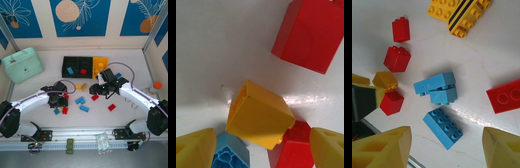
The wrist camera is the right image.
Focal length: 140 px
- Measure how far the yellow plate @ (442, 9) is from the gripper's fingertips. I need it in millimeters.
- 179 millimeters
